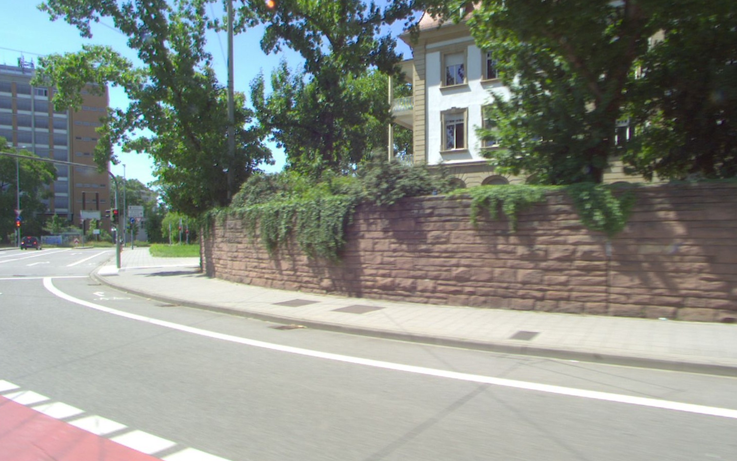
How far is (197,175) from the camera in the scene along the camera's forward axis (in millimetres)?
23090

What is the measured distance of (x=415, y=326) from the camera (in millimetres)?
8994

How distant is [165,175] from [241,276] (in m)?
11.3

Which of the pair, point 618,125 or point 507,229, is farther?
point 618,125

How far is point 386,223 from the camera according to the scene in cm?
1213

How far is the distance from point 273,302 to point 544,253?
644 centimetres

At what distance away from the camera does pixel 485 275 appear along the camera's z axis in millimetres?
10594

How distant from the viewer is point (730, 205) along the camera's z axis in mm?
8280

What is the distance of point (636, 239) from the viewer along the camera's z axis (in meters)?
9.01

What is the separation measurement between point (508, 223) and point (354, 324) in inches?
149

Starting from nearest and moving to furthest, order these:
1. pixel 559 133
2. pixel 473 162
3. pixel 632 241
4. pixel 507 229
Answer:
pixel 632 241
pixel 507 229
pixel 559 133
pixel 473 162

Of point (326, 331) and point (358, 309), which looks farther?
point (358, 309)

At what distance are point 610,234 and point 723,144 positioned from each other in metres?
4.51

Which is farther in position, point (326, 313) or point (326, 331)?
point (326, 313)

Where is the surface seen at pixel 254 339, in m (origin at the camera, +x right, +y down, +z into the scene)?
(-1.89, 1.74, 8.42)

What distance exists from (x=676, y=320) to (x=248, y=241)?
1242cm

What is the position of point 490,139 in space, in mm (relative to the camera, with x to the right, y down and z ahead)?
(3161, -2265, 12915)

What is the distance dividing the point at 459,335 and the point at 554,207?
3482 mm

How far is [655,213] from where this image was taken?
8.85m

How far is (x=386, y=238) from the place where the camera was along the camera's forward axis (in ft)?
39.9

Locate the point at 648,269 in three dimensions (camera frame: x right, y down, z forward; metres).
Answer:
(5.15, 0.69, 8.93)

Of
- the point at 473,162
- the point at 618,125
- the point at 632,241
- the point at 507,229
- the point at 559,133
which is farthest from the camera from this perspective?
the point at 473,162

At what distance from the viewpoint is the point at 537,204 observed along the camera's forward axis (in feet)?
32.8
